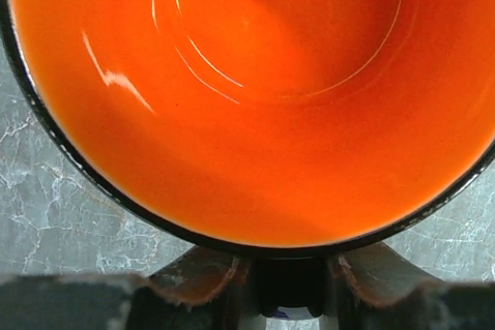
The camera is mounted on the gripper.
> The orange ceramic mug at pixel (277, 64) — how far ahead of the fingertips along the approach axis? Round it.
3 cm
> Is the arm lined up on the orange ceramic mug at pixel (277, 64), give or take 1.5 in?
Yes
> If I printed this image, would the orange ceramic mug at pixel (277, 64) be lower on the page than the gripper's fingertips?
No
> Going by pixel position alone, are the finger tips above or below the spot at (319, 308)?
Above
